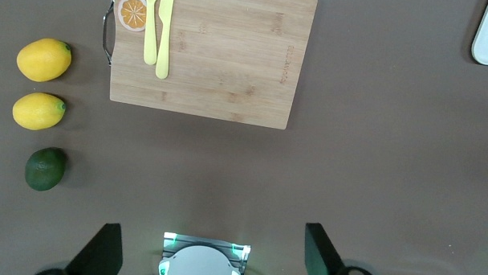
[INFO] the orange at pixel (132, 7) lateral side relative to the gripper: left
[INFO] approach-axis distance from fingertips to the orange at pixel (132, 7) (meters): 0.355
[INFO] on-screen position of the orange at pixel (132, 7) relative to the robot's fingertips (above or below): above
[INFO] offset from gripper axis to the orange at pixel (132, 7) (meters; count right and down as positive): -0.155, -0.200
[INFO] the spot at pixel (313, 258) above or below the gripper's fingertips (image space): below
